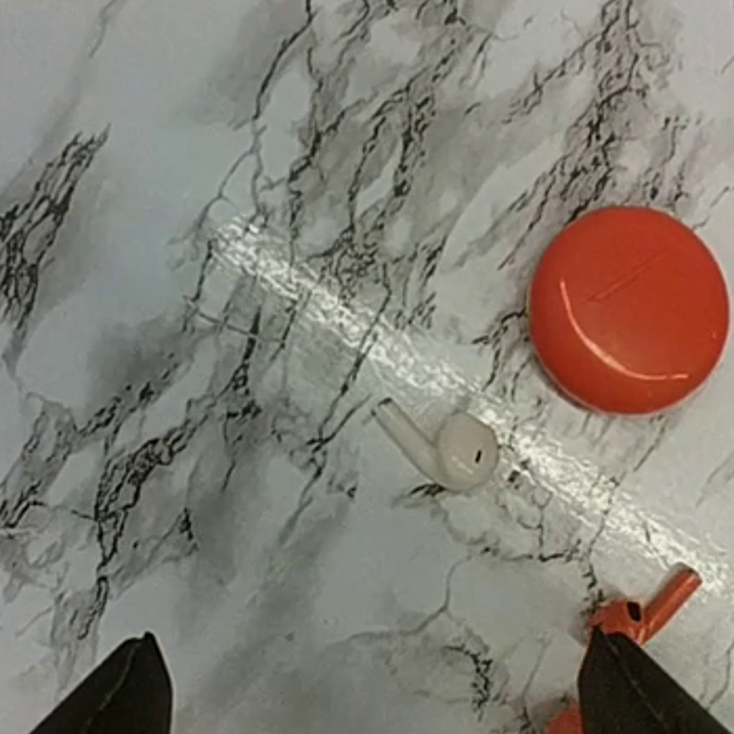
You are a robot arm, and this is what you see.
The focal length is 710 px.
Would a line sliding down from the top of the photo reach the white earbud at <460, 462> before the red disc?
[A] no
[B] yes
A
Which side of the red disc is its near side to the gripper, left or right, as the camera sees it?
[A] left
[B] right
A
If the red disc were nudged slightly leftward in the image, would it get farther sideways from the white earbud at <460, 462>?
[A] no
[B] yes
A
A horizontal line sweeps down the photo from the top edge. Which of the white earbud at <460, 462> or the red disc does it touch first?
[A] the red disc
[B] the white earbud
A
